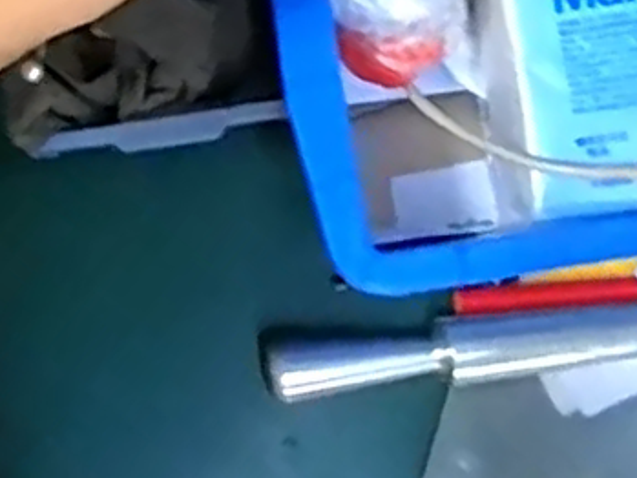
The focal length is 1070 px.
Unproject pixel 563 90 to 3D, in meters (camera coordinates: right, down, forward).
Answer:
(0.070, -0.043, 0.310)

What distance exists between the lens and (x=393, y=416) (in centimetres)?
41.5

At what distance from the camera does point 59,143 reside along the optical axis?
1.077ft

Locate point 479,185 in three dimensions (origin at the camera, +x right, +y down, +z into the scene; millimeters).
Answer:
(53, -19, 362)

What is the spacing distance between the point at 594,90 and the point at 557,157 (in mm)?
22

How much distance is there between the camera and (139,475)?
0.408 metres

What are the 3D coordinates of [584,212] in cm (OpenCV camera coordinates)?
(7.6, -0.8, 31.5)

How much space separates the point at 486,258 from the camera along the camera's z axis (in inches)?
12.25

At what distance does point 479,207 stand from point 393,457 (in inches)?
4.32

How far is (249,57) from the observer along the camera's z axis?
0.360m

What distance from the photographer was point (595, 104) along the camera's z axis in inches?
12.20

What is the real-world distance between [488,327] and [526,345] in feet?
0.045

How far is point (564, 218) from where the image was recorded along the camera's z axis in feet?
1.036

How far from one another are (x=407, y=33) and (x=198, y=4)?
0.065 m

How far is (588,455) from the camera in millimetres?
391

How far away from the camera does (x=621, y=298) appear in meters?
0.391
